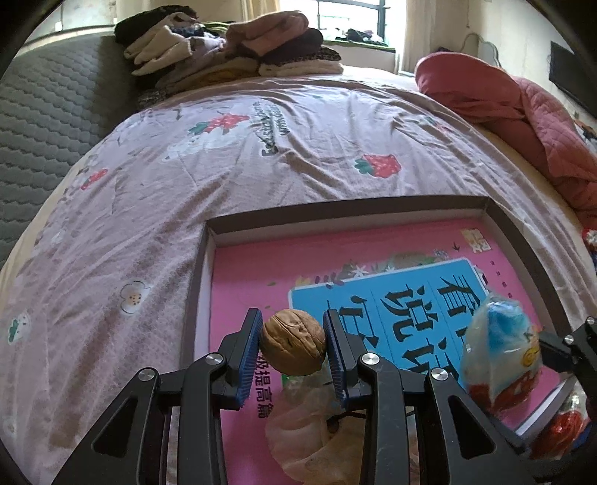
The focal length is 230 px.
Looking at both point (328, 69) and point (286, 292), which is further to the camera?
point (328, 69)

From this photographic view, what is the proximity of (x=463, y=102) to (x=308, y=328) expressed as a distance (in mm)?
793

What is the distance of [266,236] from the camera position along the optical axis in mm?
190

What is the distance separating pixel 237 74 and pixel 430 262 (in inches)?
41.85

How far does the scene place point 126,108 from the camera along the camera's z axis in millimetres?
649

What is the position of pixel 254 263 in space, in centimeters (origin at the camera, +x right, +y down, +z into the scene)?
(-3.2, 0.6, 17.9)

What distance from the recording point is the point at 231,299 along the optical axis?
0.527ft

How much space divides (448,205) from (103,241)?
1.248ft

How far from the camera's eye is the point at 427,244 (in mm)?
184

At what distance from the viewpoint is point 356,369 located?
7.5 cm

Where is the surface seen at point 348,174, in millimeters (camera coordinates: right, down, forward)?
(64, -98, 258)

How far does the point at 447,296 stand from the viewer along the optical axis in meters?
0.150

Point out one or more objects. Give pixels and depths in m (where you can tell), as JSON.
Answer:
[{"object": "shallow box", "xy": [336, 210], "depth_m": 0.187}, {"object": "walnut", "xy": [293, 345], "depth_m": 0.097}, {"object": "red quilt", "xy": [522, 112]}, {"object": "crumpled clear bag", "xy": [309, 428]}, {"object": "bed", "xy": [260, 156], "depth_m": 0.279}, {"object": "pink book", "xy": [253, 276], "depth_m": 0.172}]

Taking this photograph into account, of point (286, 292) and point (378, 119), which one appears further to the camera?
point (378, 119)

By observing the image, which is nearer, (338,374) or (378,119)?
(338,374)

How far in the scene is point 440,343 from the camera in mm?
128

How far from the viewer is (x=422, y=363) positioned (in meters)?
0.122

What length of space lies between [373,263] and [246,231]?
10.6 cm
